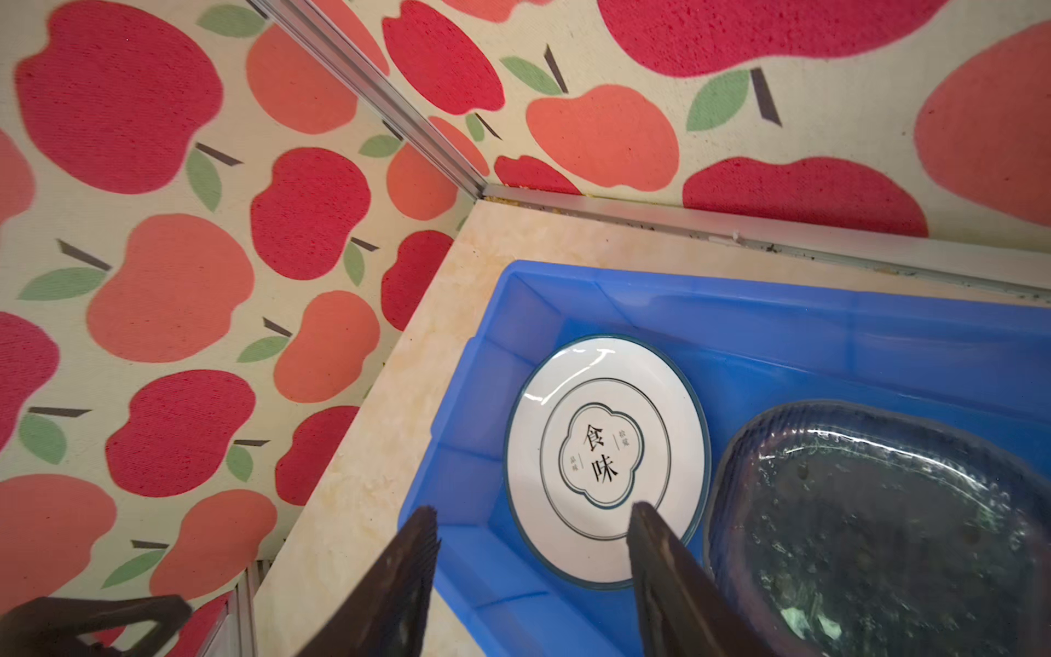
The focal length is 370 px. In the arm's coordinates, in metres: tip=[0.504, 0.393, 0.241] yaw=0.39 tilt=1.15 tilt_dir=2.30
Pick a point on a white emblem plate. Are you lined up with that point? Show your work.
White emblem plate: pixel (605, 455)
Going straight down, the gripper lands at: (713, 547)
Gap right in the picture ~ -0.067 m
Gap up in the picture ~ 0.062 m
Picture right, in the arm's axes = (cos(yaw), sin(yaw)) = (cos(0.39), sin(0.39)) = (0.925, 0.380)
Picture up, in the arm's axes = (-sin(yaw), cos(yaw)) = (-0.380, 0.925)
Move = gap right * picture right + gap up * picture up = -0.067 * (0.925, 0.380) + 0.062 * (-0.380, 0.925) = (-0.086, 0.032) m
Target = tip + move = (0.504, 0.393) + (-0.086, 0.032) = (0.418, 0.425) m
Distance to move = sqrt((-0.086)**2 + 0.032**2) = 0.092 m
Lined up (within 0.02 m)? 0.092 >= 0.02, so no
